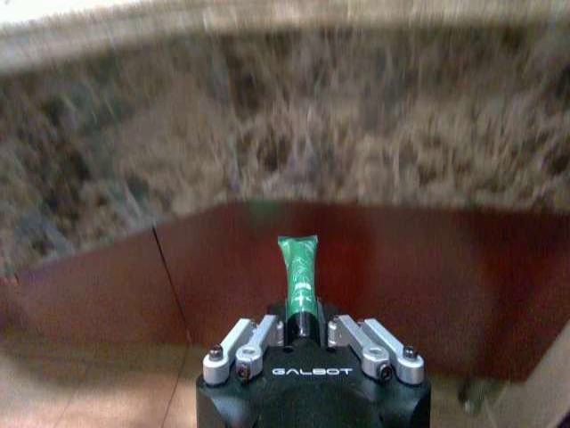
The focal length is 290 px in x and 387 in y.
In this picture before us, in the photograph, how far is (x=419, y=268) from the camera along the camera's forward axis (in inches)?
18.80

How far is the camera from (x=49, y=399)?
763 millimetres

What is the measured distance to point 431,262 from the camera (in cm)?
46.6

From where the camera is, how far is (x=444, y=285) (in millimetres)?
492

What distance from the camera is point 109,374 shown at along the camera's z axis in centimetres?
80.5

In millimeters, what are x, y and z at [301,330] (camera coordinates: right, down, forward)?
(9, 51, 179)

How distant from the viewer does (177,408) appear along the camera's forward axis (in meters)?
0.75

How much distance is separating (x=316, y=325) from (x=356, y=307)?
15.07 inches

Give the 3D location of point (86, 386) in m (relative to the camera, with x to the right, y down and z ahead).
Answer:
(-0.548, 0.341, 0.786)

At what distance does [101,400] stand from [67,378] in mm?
123

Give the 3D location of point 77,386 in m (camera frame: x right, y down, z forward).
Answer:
(-0.572, 0.341, 0.785)

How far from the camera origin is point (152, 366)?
81.8cm

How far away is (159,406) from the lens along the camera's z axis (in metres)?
0.76

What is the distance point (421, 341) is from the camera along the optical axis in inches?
22.47
